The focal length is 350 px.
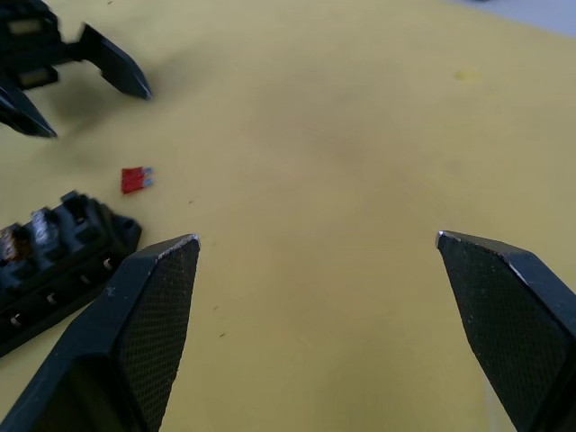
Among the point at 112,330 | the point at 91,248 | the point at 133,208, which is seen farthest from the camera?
the point at 133,208

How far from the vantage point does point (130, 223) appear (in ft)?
0.650

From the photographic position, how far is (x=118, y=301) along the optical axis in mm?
64

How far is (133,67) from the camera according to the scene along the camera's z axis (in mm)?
258

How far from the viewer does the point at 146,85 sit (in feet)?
0.854

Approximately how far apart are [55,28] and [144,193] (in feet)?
0.488

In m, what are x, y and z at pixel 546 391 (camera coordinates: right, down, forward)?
(0.045, 0.031, 0.061)

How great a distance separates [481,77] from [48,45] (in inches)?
12.46

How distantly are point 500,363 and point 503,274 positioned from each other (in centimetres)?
1.9

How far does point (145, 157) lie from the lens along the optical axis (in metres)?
0.240

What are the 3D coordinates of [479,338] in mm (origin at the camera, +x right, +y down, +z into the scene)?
(45, 30, 81)

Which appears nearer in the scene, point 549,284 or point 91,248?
point 549,284

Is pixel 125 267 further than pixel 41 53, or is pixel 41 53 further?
pixel 41 53

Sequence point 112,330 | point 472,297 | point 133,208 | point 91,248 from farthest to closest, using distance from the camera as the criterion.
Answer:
1. point 133,208
2. point 91,248
3. point 472,297
4. point 112,330

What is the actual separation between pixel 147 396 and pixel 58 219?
0.488 feet

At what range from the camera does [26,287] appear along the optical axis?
0.529ft

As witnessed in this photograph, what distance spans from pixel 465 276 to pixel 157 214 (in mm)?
174

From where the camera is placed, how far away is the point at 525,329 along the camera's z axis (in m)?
0.066

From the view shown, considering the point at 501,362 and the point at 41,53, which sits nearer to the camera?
the point at 501,362

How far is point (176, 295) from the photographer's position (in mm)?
83

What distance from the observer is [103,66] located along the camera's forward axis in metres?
0.269

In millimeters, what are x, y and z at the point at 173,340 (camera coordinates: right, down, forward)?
(-26, 29, 80)

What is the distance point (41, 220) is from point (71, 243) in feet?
0.065
